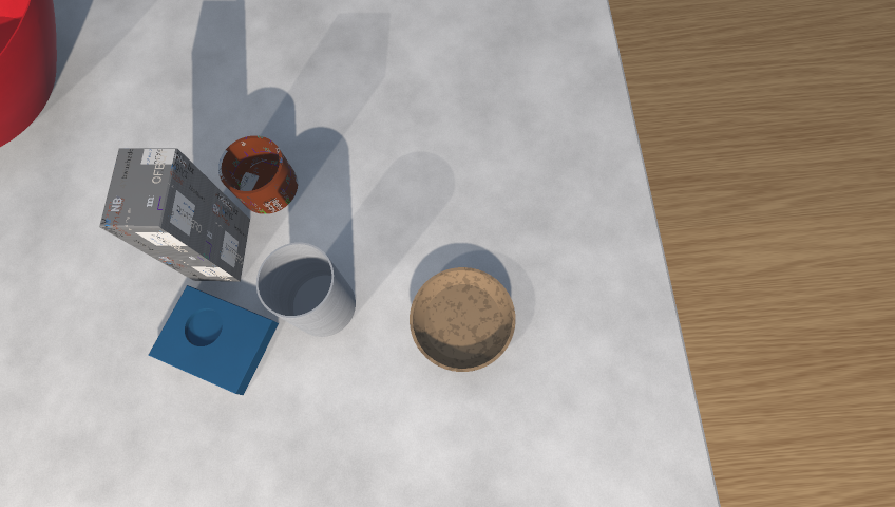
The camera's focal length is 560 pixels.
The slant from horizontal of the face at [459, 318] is 0°.
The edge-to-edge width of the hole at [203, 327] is 1.0 in.
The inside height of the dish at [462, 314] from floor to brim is 0.4 in.
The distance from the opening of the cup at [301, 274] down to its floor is 2.4 in.
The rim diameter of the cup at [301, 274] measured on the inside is 1.7 in.
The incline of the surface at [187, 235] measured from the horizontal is 90°.
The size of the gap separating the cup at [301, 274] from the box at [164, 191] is 1.6 in.
